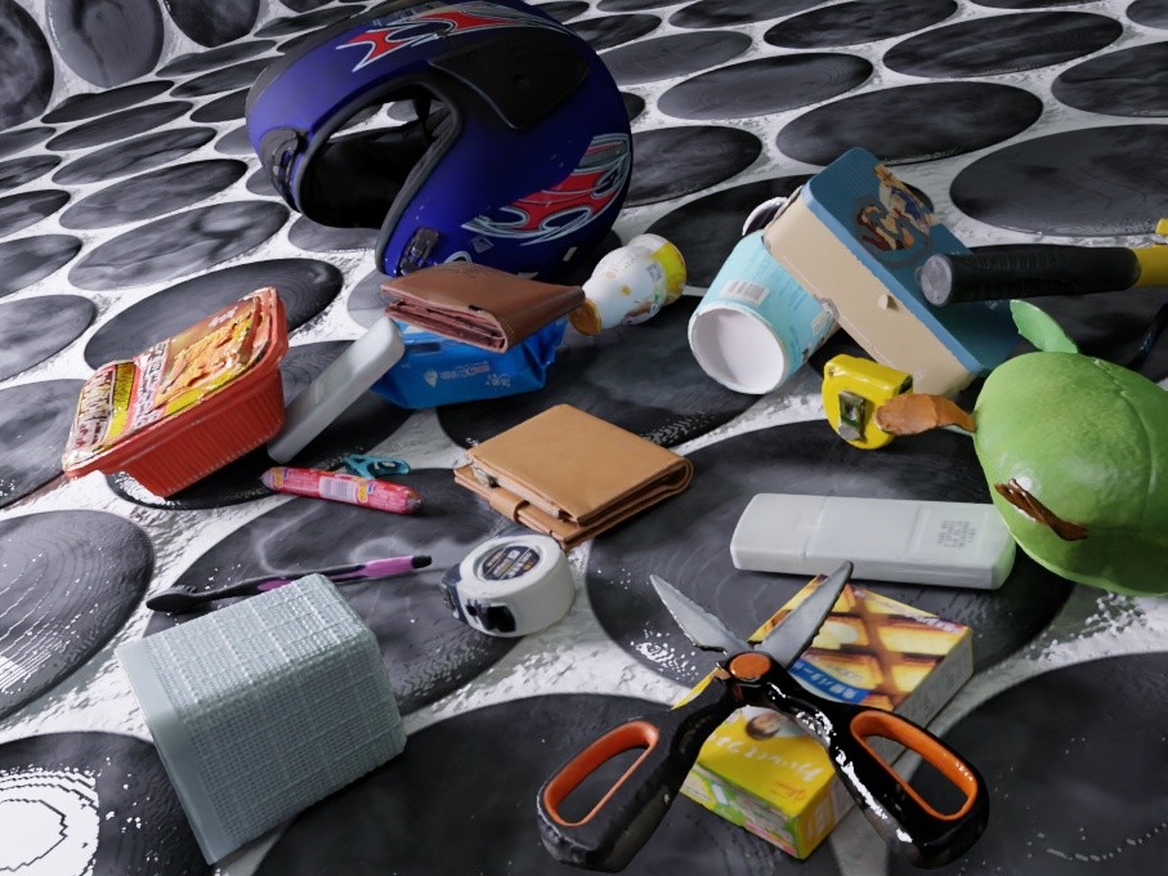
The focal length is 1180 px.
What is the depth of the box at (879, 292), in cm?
77.7
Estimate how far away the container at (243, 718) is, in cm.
59.0
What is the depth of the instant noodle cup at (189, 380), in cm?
90.9
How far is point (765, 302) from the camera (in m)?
0.79
